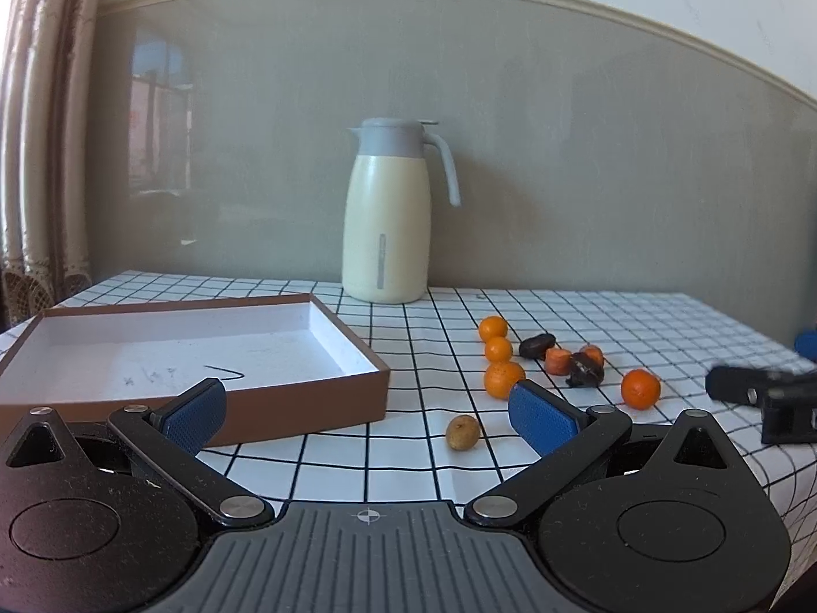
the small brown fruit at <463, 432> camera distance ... 298mm
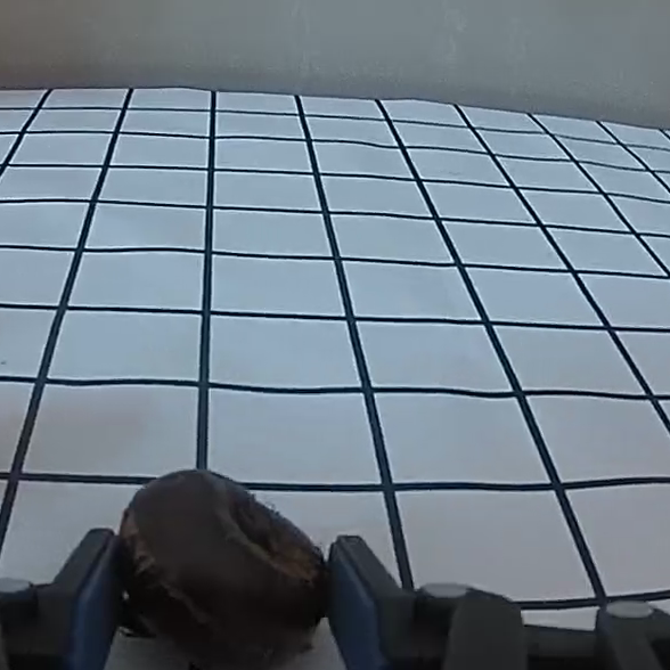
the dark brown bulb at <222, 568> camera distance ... 129mm
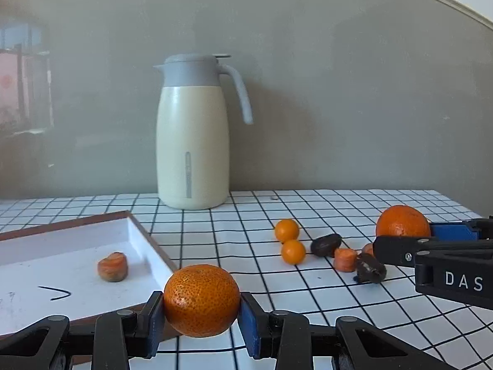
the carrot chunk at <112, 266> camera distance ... 338mm
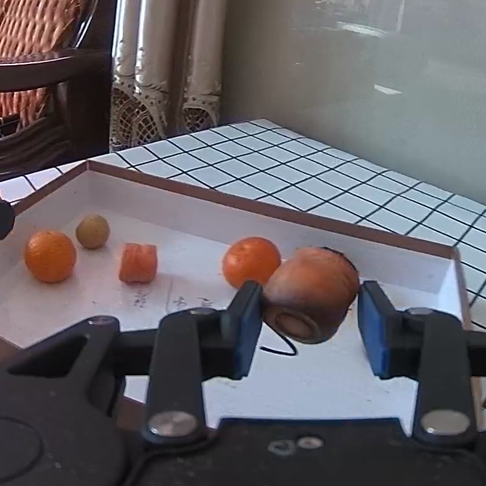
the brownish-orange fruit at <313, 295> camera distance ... 134mm
